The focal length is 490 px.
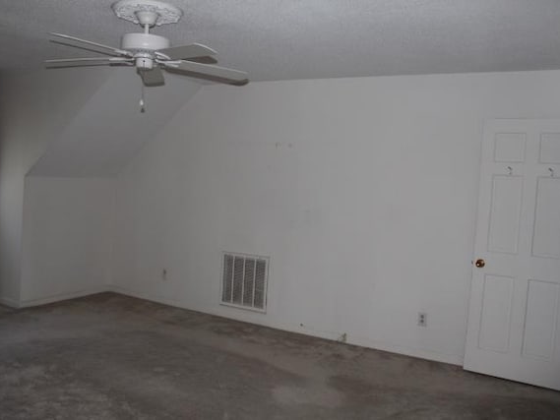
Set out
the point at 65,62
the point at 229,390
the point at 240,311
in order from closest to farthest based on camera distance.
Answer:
the point at 65,62, the point at 229,390, the point at 240,311

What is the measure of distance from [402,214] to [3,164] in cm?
407

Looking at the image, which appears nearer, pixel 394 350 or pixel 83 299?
pixel 394 350

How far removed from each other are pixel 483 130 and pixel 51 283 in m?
4.53

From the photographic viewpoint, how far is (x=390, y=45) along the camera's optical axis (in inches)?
131

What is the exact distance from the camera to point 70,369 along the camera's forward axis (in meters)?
3.62

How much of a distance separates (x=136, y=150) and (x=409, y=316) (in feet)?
11.4

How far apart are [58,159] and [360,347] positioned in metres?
3.49

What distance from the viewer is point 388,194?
4323mm

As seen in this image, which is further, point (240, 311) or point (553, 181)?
point (240, 311)

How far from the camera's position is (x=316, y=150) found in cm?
463

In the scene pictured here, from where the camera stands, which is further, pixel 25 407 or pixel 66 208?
pixel 66 208

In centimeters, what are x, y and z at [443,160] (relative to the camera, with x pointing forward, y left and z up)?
(412, -136, 41)

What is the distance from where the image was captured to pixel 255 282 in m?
4.96

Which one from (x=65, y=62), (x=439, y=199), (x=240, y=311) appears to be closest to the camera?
(x=65, y=62)

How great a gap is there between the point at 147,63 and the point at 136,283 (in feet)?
11.9

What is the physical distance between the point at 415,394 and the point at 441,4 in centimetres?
256

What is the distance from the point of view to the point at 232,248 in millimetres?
5093

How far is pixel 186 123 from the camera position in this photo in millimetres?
5345

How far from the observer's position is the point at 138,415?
118 inches

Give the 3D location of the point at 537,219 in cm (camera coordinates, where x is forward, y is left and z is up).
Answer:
(376, -195, -7)

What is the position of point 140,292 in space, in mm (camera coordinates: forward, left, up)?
(5713, 1624, -961)

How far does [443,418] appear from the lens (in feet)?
10.5
